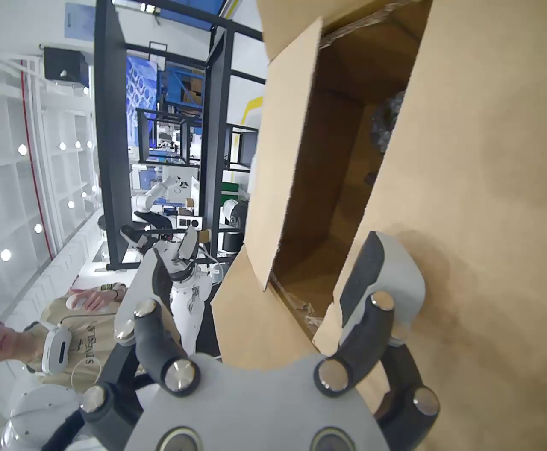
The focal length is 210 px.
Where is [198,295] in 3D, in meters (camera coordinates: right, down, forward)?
(-0.180, 0.179, 0.517)

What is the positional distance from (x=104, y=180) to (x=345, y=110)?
670 mm

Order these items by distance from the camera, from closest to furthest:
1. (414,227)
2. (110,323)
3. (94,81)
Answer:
(414,227), (94,81), (110,323)

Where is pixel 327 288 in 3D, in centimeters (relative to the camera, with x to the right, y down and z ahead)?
(6.4, 7.2, 23.3)

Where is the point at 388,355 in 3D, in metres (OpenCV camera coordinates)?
(0.043, 0.047, 0.072)

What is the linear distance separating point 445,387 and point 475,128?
0.360 ft

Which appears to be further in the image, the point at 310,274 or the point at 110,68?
the point at 110,68

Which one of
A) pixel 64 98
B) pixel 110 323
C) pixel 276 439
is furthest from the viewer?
pixel 64 98

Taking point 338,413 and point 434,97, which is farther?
point 434,97

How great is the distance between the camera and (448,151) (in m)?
0.080

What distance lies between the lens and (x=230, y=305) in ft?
0.891

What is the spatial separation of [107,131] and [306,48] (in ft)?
2.164

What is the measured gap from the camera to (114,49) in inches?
21.24

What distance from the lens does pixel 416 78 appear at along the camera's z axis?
8.9 cm

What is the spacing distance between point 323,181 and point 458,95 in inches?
8.97

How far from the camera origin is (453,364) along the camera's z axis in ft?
0.270

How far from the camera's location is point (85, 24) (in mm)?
2049

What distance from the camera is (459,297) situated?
0.261 ft

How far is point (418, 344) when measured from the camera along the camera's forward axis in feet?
0.314

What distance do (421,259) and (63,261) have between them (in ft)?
17.037

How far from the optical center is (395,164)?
3.98 inches

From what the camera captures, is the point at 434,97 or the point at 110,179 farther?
the point at 110,179

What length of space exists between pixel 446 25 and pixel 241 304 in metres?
0.281
